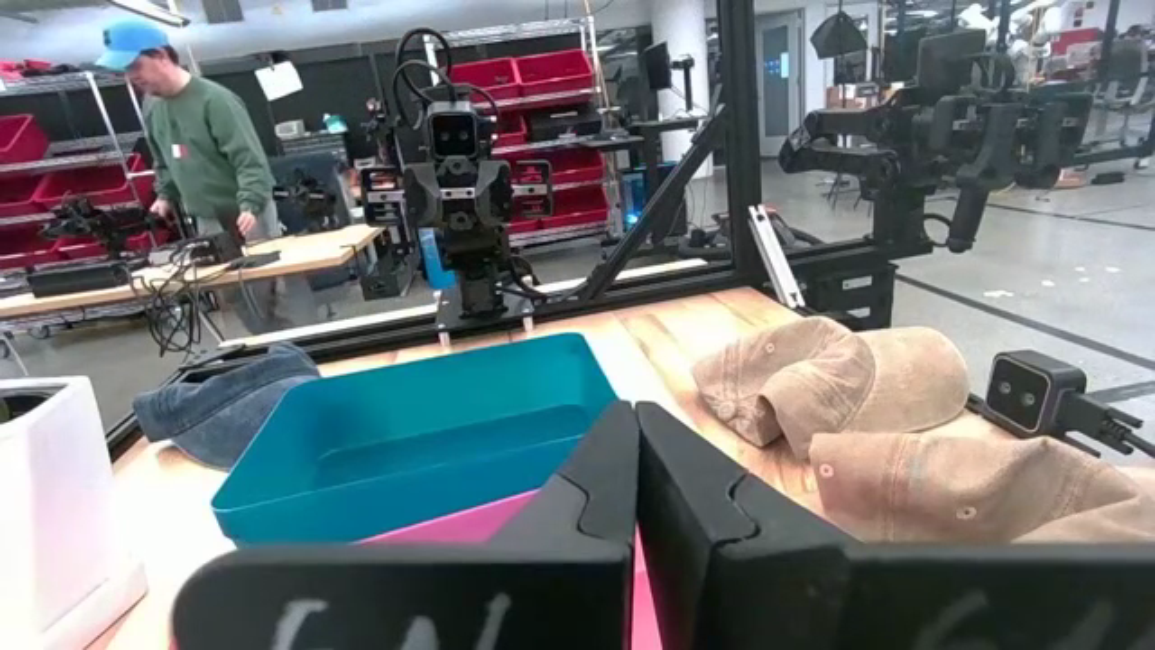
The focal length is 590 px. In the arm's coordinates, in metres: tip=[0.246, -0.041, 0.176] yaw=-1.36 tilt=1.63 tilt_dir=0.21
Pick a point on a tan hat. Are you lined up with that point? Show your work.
Tan hat: pixel (803, 380)
Going straight down, the gripper lands: below the picture
Gap right in the picture ≈ 0.127 m
Gap up in the picture ≈ 0.277 m
Picture right, in the arm's axes = (cos(yaw), sin(yaw)) = (cos(-1.36), sin(-1.36)) = (0.209, -0.978)
Picture up, in the arm's axes = (-sin(yaw), cos(yaw)) = (0.978, 0.209)
Move = gap right × picture right + gap up × picture up = 0.127 × (0.209, -0.978) + 0.277 × (0.978, 0.209) = (0.297, -0.066) m
New position = tip + move = (0.246, -0.041) + (0.297, -0.066) = (0.543, -0.107) m
Distance to move = √(0.297² + (-0.066)²) = 0.304 m
Lined up (within 0.02 m)? 0.304 ≥ 0.02, so no
